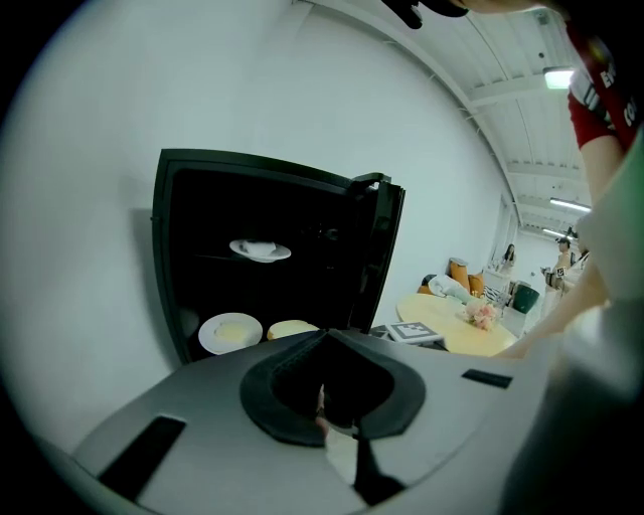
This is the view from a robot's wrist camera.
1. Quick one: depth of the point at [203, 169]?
The depth is 17.3 cm.
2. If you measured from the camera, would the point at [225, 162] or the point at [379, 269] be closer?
The point at [225, 162] is closer.
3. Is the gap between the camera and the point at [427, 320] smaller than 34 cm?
Nope
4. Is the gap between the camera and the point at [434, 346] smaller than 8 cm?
Nope
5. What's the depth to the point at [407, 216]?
Maybe 107.4 cm.
